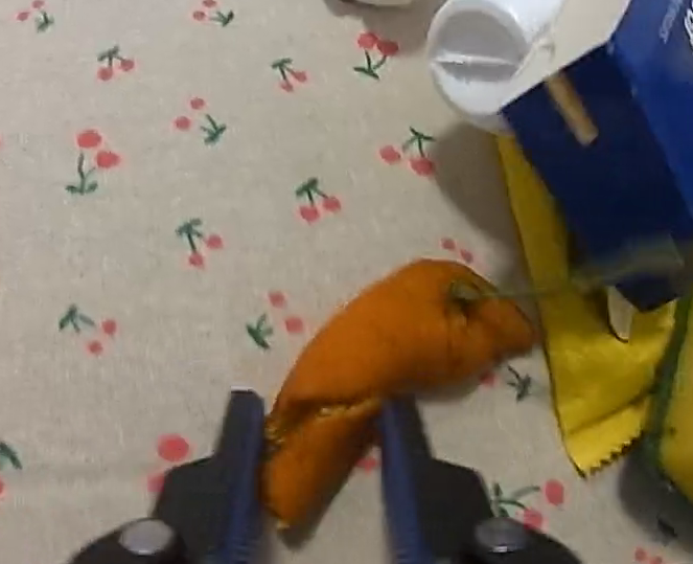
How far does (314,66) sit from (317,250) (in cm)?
5.7

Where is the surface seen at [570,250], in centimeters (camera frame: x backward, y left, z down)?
(-14.4, -5.2, -0.7)

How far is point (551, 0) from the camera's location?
0.120 m

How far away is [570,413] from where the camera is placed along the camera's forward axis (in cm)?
14.0

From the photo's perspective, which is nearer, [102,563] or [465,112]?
[102,563]

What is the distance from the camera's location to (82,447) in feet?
0.390

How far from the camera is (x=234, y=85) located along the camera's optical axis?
163mm

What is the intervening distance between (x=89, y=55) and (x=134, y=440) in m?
0.104

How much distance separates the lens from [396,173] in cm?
16.2

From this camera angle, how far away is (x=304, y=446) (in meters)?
0.118

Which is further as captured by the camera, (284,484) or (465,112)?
(465,112)

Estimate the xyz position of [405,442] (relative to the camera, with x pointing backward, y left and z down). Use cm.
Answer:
(-11.1, -1.0, 2.8)

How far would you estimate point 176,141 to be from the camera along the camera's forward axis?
153mm

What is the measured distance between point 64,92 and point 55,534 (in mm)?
109

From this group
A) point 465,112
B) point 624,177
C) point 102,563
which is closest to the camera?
point 102,563

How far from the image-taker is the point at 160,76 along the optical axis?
16.0 centimetres

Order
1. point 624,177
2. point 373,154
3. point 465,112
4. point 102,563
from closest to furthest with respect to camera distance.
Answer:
point 102,563, point 624,177, point 465,112, point 373,154

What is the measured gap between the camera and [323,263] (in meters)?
0.147

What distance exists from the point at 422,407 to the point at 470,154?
0.071m

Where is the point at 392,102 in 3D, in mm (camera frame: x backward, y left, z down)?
(-172, -13, -49)

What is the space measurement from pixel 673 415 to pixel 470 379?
4.6 centimetres

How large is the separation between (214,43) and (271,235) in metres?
0.062

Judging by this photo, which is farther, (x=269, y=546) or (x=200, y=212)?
(x=200, y=212)
